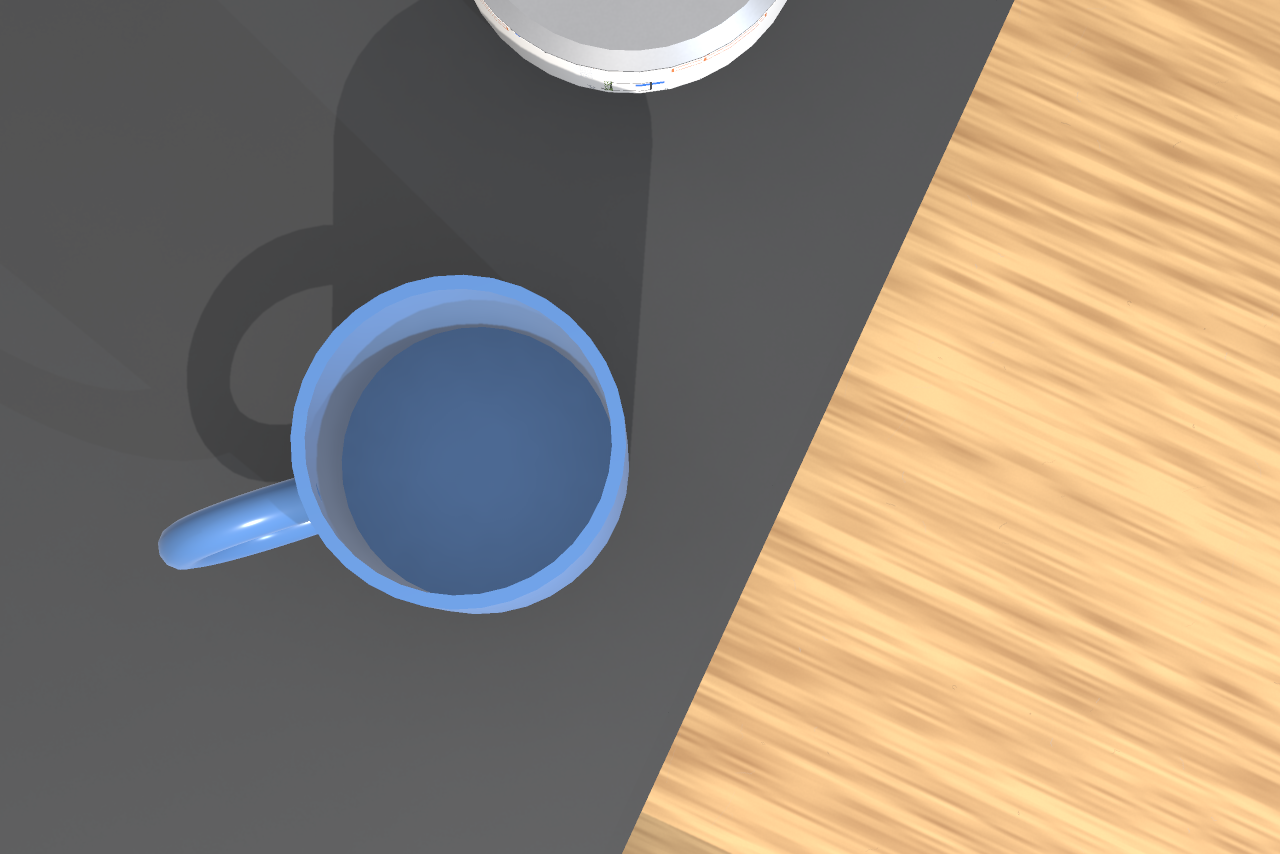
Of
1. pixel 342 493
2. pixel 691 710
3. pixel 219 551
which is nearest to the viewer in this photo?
pixel 219 551

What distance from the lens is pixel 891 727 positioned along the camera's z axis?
1134 millimetres

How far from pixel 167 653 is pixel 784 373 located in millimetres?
161

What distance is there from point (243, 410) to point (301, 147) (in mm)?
65

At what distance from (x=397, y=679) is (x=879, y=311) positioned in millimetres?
482

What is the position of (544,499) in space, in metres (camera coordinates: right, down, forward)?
(-0.023, 0.017, 0.699)

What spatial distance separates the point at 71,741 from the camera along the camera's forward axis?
27.54 inches

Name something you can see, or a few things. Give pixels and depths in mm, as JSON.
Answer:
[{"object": "mug", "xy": [442, 452], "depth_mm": 700}]

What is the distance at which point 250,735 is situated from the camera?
69.9 cm

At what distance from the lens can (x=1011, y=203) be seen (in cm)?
114.9

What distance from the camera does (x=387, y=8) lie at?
0.71m

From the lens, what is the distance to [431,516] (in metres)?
0.70

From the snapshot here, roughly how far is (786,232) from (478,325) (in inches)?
3.04

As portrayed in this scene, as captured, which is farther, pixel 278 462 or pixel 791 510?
pixel 791 510

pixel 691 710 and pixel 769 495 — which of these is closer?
pixel 769 495

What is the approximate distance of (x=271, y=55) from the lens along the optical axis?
71.2 cm

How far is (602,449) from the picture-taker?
700 mm

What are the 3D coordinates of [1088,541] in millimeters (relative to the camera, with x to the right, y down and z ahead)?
(173, 44, 1139)
